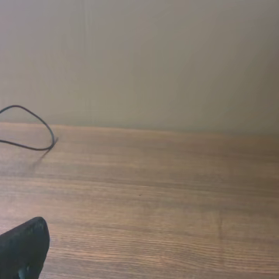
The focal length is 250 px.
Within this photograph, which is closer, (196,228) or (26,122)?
(196,228)

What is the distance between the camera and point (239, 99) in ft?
1.912

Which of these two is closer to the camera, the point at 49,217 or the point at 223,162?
the point at 49,217

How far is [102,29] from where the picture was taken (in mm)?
568

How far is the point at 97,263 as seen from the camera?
11.68 inches

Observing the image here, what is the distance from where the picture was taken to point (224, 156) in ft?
1.662

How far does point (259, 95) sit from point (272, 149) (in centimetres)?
13.4

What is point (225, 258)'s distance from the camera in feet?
0.954

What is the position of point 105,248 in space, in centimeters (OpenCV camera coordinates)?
(-4.0, 13.4, 31.5)

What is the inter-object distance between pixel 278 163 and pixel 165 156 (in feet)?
0.758

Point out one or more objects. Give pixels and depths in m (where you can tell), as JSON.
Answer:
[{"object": "cable", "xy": [12, 141]}, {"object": "beige wall", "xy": [174, 62], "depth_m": 0.572}]

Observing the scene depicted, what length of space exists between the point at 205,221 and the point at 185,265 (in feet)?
0.259

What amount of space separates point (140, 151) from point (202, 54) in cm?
25.8

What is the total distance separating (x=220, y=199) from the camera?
0.386 meters

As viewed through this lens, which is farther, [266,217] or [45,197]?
[45,197]

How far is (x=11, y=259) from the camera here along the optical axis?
0.078 metres

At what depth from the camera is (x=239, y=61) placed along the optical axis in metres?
0.546

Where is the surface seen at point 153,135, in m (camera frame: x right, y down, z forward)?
(0.036, -0.010, 0.607)
